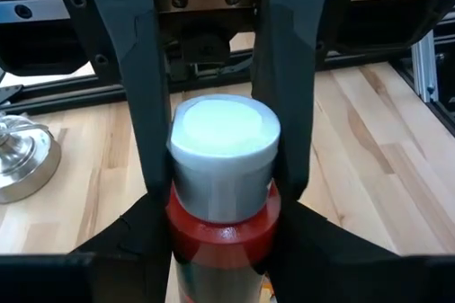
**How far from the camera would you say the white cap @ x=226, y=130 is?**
The white cap @ x=226, y=130 sits 2.6 in from the camera.

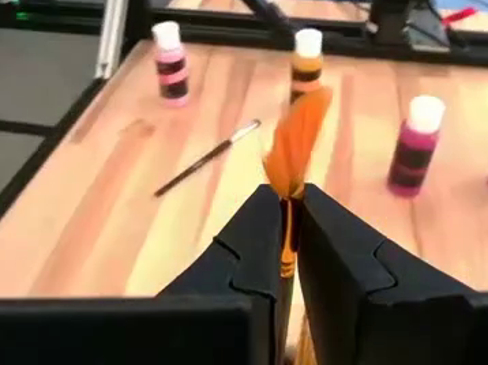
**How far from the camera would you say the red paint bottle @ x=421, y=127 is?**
The red paint bottle @ x=421, y=127 sits 14.7 in from the camera.

